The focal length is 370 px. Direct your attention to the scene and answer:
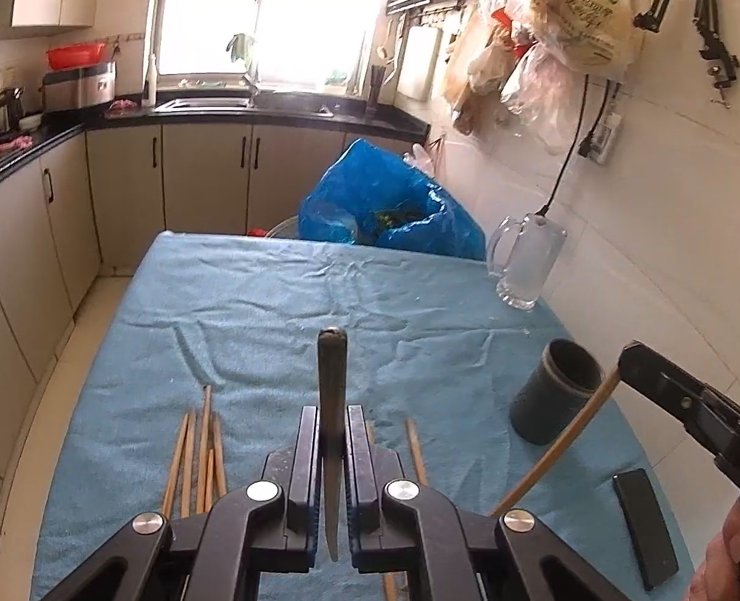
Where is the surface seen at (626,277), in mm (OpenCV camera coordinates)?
(490, -51, 590)

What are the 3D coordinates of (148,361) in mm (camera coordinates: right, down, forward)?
(-239, 64, 350)

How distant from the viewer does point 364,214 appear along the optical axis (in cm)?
91.1

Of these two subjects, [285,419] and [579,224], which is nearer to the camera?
[285,419]

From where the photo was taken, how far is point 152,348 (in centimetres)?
36.6

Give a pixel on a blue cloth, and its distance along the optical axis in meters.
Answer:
[274, 309], 0.473 meters

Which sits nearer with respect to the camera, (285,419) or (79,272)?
(285,419)

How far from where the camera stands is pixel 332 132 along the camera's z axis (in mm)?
1387

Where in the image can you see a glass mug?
(528,260)

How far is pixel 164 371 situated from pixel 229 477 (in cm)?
14.3

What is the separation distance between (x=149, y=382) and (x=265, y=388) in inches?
4.90

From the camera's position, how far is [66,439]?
24.3cm

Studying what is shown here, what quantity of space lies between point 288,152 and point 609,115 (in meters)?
1.169

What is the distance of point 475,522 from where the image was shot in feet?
0.230

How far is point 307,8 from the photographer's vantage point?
4.941 ft

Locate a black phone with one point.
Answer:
[643,528]

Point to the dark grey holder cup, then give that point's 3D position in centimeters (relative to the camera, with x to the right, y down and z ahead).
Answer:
(555,391), at (19.4, 9.1, 34.6)

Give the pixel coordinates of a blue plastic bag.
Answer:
(385, 212)

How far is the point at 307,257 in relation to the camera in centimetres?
59.3

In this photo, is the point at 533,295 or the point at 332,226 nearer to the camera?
the point at 533,295

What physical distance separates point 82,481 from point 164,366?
158mm

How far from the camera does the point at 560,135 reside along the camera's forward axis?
2.276 feet
